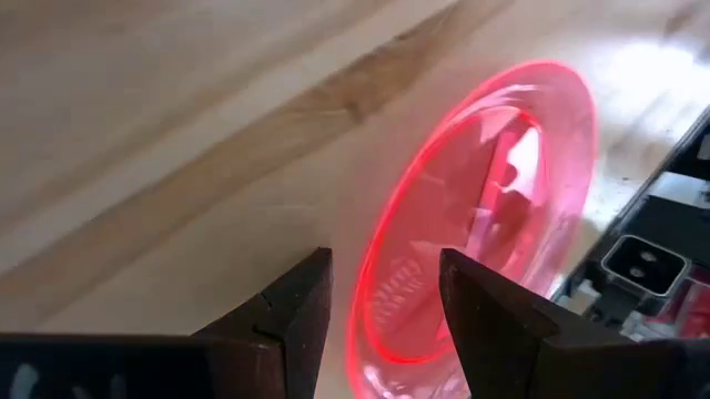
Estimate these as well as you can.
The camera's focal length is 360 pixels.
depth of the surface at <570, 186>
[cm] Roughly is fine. Maybe 21 cm.
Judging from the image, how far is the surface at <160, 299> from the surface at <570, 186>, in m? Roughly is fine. 0.21 m
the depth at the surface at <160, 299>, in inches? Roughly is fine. 3 in, roughly.
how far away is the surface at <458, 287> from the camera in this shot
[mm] 88 mm or so.
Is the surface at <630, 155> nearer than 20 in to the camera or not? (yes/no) yes
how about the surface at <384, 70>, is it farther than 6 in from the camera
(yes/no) no
